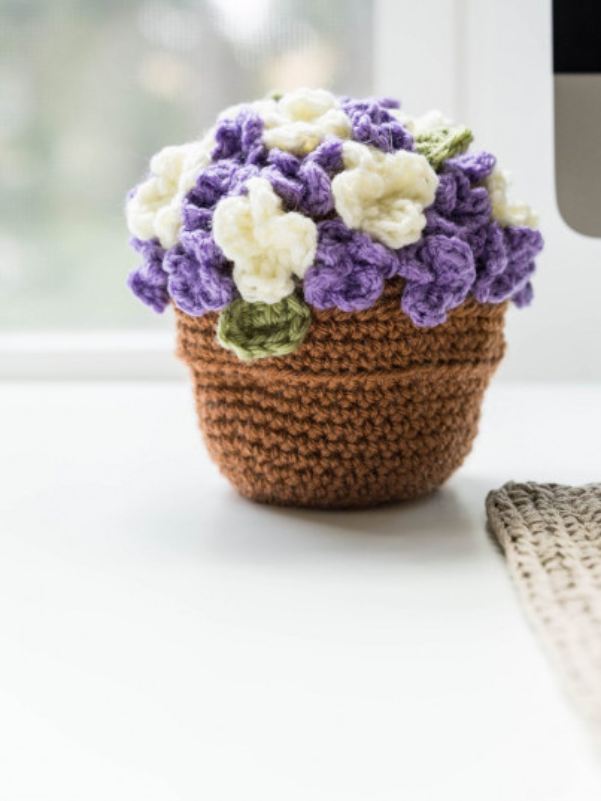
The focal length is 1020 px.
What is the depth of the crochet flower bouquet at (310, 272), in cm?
42.4
